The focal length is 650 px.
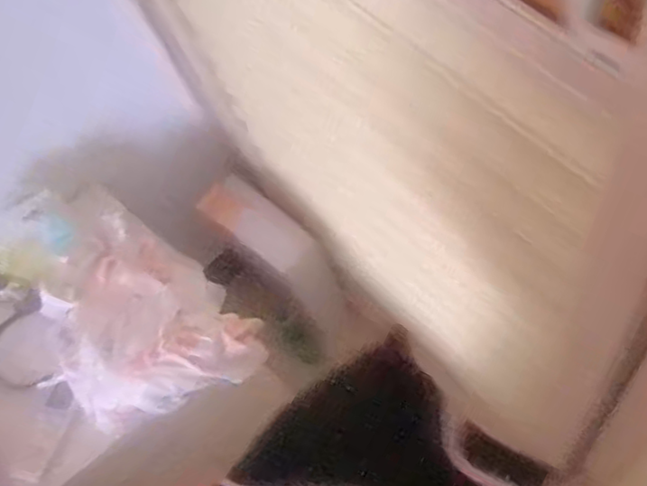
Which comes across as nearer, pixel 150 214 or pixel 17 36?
pixel 17 36

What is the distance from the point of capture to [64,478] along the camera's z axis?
3.281ft

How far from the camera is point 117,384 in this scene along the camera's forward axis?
98.5 centimetres

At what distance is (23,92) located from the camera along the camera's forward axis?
1055 millimetres

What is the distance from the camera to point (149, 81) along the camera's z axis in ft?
4.052

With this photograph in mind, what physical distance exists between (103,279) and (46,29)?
35.5cm

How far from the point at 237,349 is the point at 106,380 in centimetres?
19.5

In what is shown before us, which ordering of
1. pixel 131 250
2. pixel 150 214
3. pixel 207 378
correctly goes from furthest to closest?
pixel 150 214 > pixel 131 250 > pixel 207 378

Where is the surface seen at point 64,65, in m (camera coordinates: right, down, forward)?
(-0.353, -0.238, 1.090)

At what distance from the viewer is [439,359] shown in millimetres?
1100

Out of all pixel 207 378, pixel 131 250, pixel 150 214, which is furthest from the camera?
pixel 150 214

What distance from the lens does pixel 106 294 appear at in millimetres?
1104

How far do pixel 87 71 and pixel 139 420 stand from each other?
0.531m

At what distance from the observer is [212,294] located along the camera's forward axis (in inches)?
46.58

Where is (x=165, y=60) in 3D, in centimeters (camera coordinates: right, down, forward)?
(-24.5, -28.9, 123.2)

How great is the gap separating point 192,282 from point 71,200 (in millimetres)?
267

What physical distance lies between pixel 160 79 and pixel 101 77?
0.118 metres

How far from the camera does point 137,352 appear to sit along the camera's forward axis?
3.367ft

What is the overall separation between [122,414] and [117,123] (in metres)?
0.503

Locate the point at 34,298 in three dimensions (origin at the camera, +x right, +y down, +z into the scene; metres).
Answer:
(-0.431, 0.101, 1.124)

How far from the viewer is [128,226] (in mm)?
1169

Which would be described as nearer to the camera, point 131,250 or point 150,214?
point 131,250
